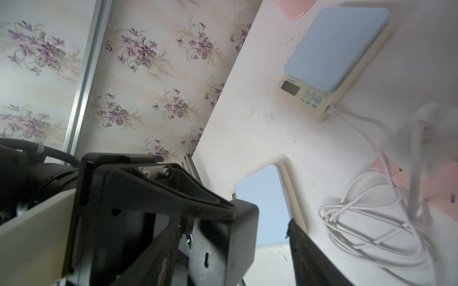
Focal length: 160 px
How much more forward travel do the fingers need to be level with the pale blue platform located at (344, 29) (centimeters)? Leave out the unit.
25.5
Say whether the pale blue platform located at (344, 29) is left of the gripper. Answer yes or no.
no
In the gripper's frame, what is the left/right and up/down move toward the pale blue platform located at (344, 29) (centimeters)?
18.6 to the right, 12.6 up
